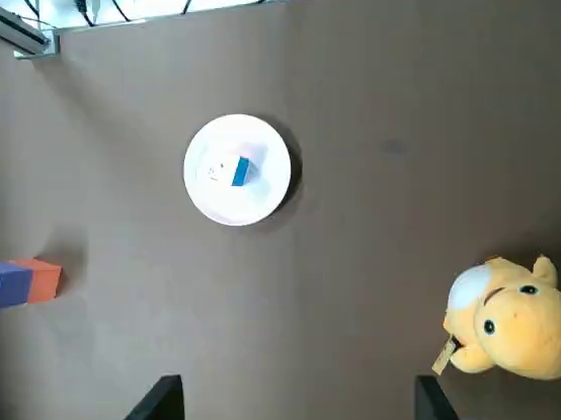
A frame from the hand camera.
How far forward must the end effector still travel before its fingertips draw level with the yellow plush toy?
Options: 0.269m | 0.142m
0.269m
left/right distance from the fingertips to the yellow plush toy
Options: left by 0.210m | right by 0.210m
right by 0.210m
